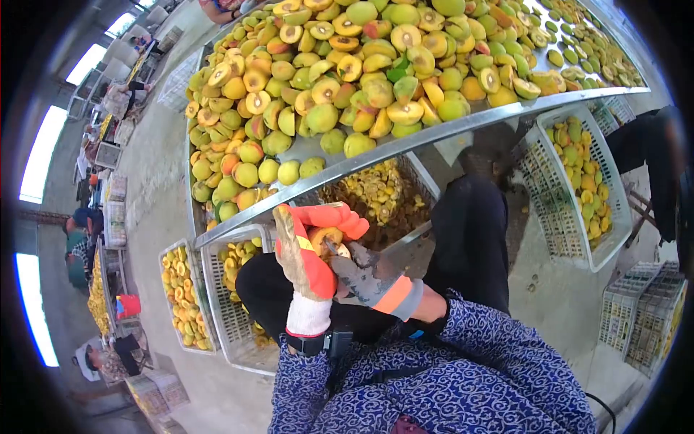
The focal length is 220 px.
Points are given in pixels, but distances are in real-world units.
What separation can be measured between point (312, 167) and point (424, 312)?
340 millimetres

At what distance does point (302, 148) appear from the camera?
1.631 ft

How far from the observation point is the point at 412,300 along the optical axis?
0.28 metres

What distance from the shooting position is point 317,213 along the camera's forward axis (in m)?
0.28

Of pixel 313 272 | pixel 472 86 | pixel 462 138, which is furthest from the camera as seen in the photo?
pixel 462 138

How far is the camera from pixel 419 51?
0.31 meters

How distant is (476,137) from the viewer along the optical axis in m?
0.75

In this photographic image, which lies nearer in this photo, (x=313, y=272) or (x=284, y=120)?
(x=313, y=272)

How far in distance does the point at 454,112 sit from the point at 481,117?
0.186 feet

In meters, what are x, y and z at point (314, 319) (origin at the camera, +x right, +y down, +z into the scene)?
(-0.056, 0.131, 0.283)

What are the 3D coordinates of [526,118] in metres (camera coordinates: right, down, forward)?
(0.740, -0.451, 0.667)

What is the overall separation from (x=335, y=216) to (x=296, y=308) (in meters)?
0.14

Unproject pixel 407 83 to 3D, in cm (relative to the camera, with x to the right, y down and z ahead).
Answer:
(9.1, -24.3, 32.3)

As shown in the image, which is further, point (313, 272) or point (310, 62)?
point (310, 62)

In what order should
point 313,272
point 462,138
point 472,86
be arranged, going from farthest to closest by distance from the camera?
point 462,138 > point 472,86 > point 313,272

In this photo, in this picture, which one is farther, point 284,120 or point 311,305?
point 284,120

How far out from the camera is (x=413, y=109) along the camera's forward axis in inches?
14.08

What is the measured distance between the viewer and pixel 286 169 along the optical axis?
465mm

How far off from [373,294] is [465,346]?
0.611 feet

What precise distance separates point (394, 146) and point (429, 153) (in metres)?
0.49

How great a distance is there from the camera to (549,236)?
0.61 meters

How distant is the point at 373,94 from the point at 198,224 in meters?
0.58

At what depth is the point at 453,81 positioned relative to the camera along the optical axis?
0.37 metres
